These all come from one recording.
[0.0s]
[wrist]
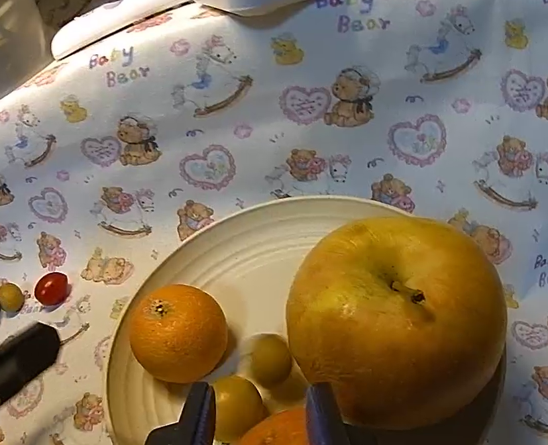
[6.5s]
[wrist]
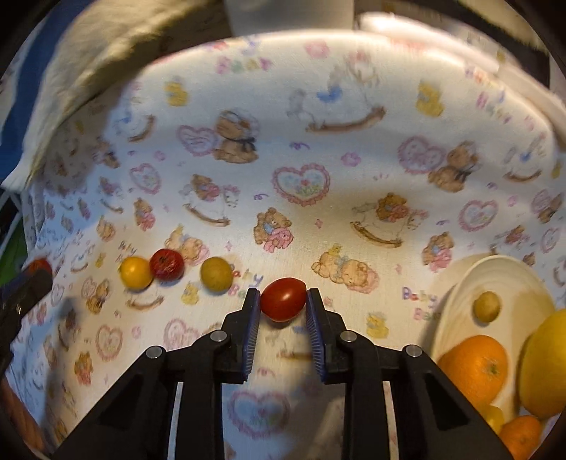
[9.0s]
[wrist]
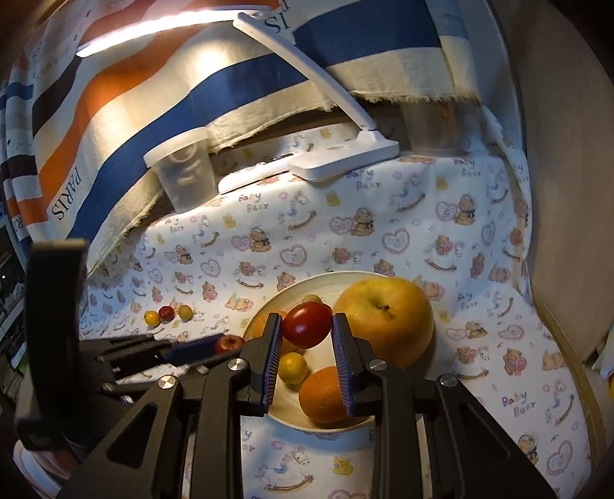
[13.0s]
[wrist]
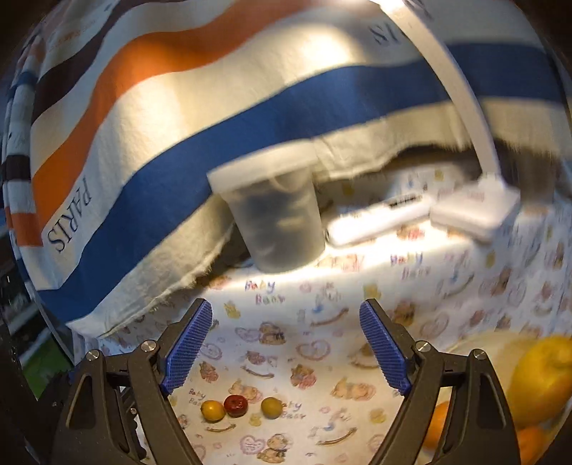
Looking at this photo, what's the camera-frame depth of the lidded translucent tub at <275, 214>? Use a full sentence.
The distance from the camera to the lidded translucent tub at <275, 214> is 184 mm.
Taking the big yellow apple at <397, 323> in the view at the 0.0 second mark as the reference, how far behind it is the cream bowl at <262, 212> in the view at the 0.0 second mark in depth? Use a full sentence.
The cream bowl at <262, 212> in the view at the 0.0 second mark is farther from the camera than the big yellow apple at <397, 323> in the view at the 0.0 second mark by 138 mm.
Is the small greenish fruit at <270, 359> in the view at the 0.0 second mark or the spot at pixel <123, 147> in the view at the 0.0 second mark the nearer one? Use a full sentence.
In the comparison between the small greenish fruit at <270, 359> in the view at the 0.0 second mark and the spot at pixel <123, 147> in the view at the 0.0 second mark, the closer to the camera is the small greenish fruit at <270, 359> in the view at the 0.0 second mark.
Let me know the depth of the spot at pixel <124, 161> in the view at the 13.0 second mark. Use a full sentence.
The z-distance from the camera to the spot at pixel <124, 161> in the view at the 13.0 second mark is 144 mm.
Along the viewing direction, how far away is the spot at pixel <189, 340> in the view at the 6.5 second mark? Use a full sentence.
The camera's distance to the spot at pixel <189, 340> in the view at the 6.5 second mark comes out to 125 mm.
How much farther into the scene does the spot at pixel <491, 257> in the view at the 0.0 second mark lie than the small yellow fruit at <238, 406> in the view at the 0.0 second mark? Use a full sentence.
Depth-wise, the spot at pixel <491, 257> in the view at the 0.0 second mark exceeds the small yellow fruit at <238, 406> in the view at the 0.0 second mark by 78 mm.
